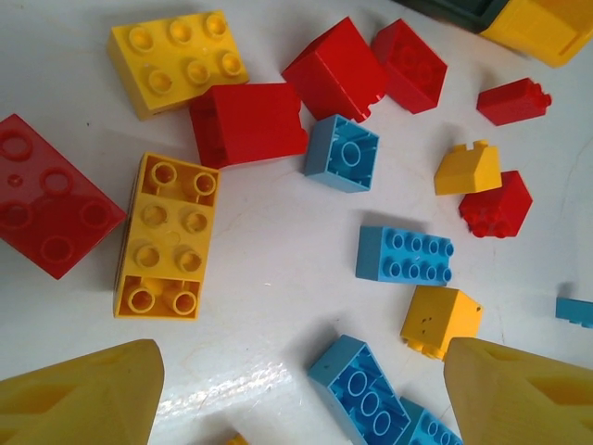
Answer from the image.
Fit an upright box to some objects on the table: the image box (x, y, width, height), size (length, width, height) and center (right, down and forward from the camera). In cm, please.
- blue toy brick: [356, 226, 98, 60]; [6.2, 3.1, 2.4]; [6.7, 2.2, 22.6] cm

